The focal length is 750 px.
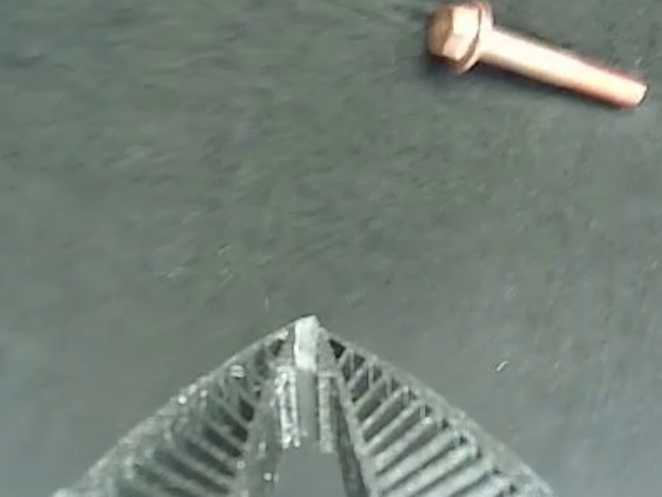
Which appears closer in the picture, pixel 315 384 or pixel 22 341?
pixel 315 384

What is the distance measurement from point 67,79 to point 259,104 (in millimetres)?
50

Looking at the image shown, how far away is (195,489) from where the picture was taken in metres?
0.091

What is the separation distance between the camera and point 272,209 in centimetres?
22.5

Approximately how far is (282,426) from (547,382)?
0.548 feet

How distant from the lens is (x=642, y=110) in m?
0.237

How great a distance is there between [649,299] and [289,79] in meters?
0.145

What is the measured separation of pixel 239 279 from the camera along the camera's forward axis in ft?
0.749

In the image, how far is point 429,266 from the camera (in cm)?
23.8

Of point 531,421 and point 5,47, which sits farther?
point 531,421

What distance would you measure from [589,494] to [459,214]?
12.2cm

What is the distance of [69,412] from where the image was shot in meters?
0.230

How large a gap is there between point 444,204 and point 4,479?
0.155m

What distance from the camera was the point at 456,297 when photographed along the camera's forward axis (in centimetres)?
24.2

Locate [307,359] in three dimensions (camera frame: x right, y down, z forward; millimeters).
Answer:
(-4, 17, 118)

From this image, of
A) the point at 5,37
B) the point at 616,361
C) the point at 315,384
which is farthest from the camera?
the point at 616,361

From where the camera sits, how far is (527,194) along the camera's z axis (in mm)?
237

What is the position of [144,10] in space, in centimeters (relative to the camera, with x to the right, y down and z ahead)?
(-4.9, -6.3, 20.5)

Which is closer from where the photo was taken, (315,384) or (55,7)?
(315,384)

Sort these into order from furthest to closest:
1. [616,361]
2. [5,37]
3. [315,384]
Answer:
1. [616,361]
2. [5,37]
3. [315,384]

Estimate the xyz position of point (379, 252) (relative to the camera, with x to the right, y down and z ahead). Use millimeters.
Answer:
(15, 1, 234)

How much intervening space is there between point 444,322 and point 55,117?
0.425ft

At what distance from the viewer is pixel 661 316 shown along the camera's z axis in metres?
0.258
